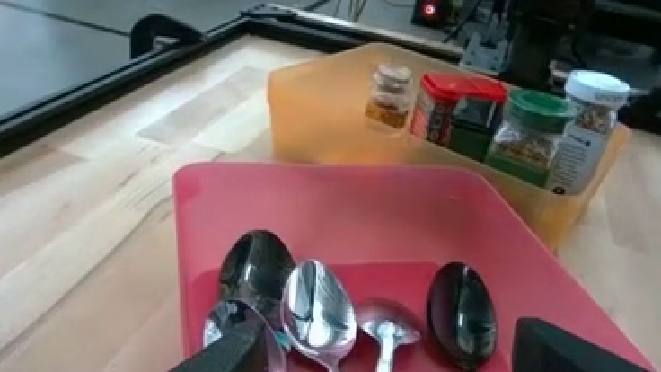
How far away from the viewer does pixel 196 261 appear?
0.343m

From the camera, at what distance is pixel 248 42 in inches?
30.32

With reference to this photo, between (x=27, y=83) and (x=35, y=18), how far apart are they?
1037mm

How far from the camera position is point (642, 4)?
1.103 m

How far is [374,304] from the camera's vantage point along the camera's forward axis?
334 millimetres

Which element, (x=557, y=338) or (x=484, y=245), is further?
(x=484, y=245)

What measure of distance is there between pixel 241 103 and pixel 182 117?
70 millimetres

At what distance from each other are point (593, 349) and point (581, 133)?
1.248ft

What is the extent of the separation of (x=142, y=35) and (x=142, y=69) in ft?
0.365

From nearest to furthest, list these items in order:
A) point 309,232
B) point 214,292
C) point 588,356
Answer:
point 588,356 < point 214,292 < point 309,232

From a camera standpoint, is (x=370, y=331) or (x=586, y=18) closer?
(x=370, y=331)

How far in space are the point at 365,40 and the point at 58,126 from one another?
455 mm

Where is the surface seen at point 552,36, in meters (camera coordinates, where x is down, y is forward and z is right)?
(-0.178, 0.711, 0.267)

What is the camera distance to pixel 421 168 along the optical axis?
0.361 metres

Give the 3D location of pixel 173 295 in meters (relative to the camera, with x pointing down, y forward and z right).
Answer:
(0.063, 0.330, -0.090)

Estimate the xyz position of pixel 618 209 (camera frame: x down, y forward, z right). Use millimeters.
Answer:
(20, 500, 251)

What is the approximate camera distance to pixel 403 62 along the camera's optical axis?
1.948ft

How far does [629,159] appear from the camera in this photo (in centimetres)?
61.0

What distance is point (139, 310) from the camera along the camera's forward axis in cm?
31.6

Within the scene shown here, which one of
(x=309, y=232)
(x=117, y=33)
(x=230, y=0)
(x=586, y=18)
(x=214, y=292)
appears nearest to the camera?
(x=214, y=292)

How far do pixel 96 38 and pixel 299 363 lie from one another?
3.571 m

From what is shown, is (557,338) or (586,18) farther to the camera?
(586,18)

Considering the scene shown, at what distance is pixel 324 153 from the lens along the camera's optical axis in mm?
456
